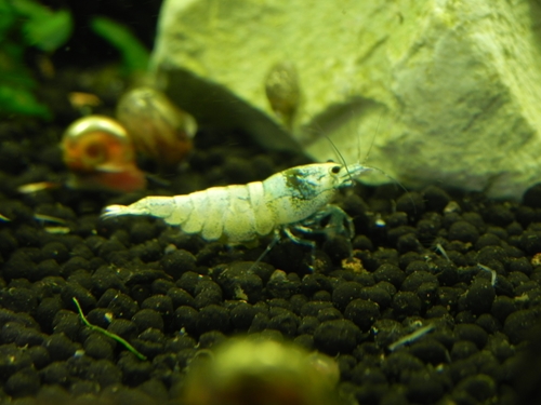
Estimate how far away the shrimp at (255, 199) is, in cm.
16.0
